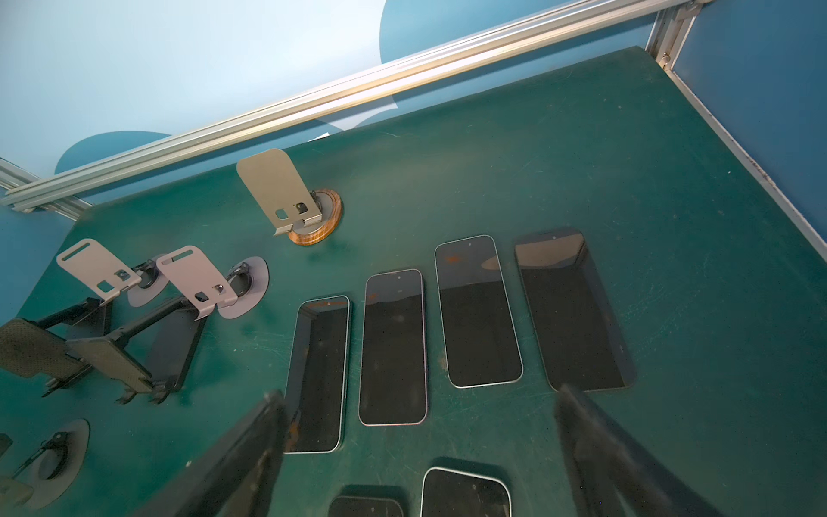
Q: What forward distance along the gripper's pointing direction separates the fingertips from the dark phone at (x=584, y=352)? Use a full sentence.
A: Moving straight along its axis, the tool tip reaches the level of the dark phone at (x=584, y=352) after 12.6 centimetres.
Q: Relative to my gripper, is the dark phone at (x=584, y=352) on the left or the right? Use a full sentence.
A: Relative to the end effector, the dark phone at (x=584, y=352) falls on the right.
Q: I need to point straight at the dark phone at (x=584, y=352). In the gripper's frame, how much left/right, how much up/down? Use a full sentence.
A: The alignment correction needed for the dark phone at (x=584, y=352) in the end effector's frame is 15.3 centimetres right and 11.6 centimetres down.
